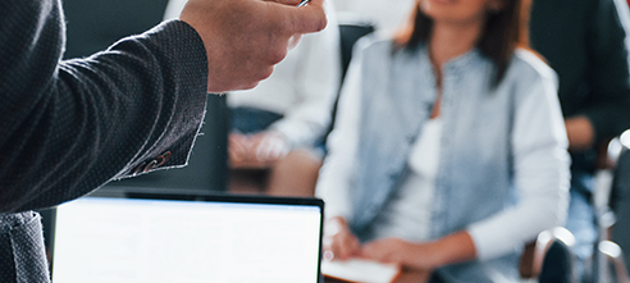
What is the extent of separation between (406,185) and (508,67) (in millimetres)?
357

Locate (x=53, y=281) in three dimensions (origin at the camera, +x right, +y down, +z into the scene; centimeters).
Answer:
(-30, 16, 122)

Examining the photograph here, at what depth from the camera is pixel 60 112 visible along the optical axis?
64 cm

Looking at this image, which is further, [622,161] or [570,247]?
[622,161]

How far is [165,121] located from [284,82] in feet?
9.40

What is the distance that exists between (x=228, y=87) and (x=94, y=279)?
1.68 ft

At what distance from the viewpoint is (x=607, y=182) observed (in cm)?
298

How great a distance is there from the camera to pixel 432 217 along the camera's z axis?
2360mm

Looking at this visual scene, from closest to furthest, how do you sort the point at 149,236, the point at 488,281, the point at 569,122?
the point at 149,236 < the point at 488,281 < the point at 569,122

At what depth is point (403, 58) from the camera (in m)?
2.50

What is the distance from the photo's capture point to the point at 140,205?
1224 mm

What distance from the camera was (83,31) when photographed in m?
3.01

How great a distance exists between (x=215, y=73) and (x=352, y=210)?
5.61 feet

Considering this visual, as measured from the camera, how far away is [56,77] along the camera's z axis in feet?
2.13

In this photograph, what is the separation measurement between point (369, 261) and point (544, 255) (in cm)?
64

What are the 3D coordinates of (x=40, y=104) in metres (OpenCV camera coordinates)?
(-0.16, -0.02, 0.63)

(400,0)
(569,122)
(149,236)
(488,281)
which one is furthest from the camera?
(400,0)

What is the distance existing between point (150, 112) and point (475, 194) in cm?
173

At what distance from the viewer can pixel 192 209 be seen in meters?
1.21

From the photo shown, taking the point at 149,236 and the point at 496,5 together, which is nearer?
the point at 149,236

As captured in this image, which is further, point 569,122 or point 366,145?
point 569,122

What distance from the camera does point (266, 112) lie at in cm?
355

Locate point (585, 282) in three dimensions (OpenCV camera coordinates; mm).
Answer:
(774, 402, 3031)
